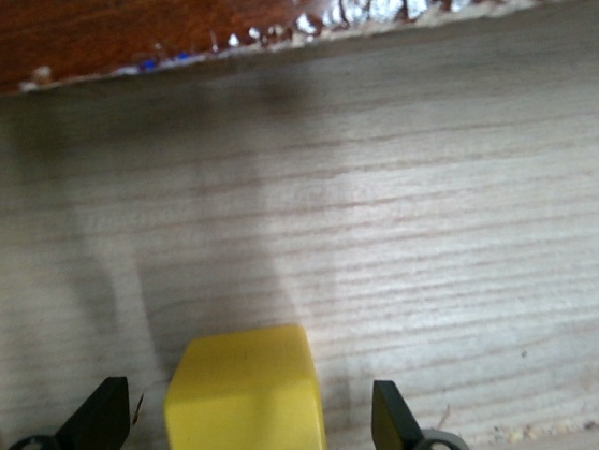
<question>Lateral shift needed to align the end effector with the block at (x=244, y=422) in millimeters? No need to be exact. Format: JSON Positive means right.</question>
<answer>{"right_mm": -1}</answer>
